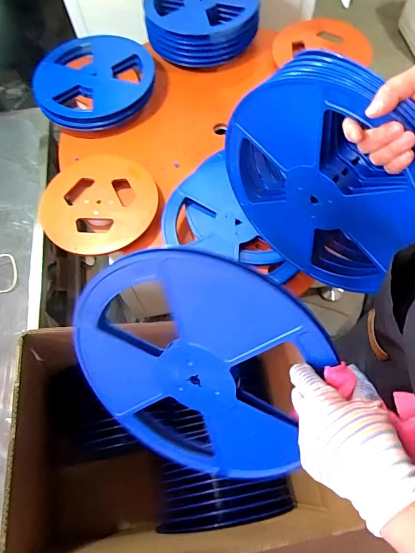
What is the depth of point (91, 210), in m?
0.857
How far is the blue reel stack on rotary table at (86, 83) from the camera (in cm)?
101.9
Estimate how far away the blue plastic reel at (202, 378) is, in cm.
43.6
